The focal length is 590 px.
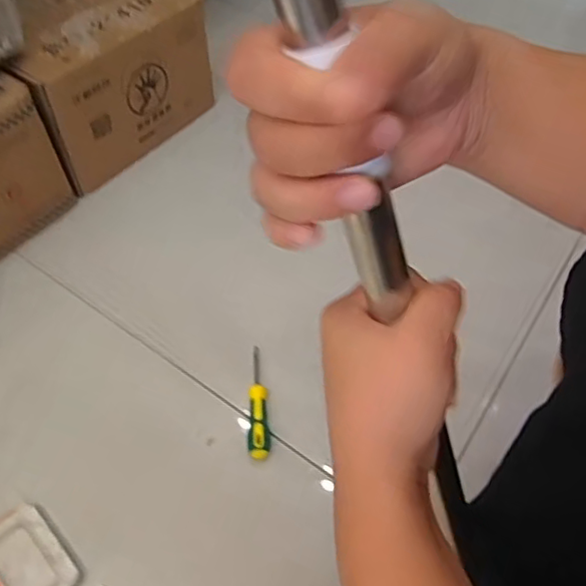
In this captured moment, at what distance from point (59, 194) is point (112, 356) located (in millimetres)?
297

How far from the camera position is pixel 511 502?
42.7 centimetres

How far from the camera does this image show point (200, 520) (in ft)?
2.368

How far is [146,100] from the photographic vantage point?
98.6 cm

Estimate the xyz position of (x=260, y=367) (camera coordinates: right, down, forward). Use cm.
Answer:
(-4.2, 9.9, 80.9)

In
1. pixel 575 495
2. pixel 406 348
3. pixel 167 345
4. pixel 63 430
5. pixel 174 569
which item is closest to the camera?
pixel 406 348

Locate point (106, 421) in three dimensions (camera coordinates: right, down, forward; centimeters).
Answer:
(-23.6, 16.1, 77.3)

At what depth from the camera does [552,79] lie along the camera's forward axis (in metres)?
0.243

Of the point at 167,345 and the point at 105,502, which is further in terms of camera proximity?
the point at 167,345

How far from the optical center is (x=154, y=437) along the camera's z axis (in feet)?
2.507

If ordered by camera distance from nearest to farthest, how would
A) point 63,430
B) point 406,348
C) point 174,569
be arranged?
point 406,348
point 174,569
point 63,430

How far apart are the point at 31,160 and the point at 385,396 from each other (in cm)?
79.3

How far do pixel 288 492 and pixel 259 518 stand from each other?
4.4 cm

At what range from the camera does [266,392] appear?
78.7 cm

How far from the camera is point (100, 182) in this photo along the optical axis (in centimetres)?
101.1

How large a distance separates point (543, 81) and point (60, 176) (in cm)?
84.5

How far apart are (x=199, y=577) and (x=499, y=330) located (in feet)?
1.596

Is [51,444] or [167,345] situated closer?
[51,444]

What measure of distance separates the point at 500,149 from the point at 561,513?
0.289 metres

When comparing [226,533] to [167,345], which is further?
[167,345]

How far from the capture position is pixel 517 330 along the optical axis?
0.808 m

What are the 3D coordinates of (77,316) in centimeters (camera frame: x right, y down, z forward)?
(-31.0, 3.2, 87.0)

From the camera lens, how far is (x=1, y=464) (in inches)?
28.93
